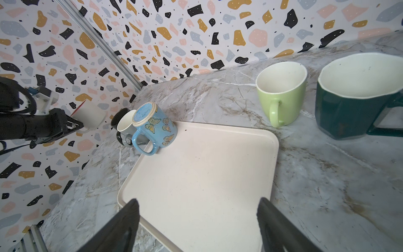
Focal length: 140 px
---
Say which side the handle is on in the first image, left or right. right
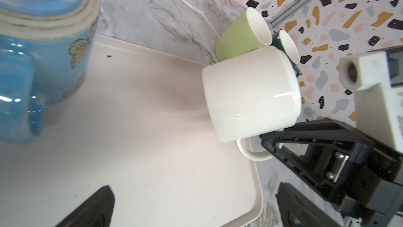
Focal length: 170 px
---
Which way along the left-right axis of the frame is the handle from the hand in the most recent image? left
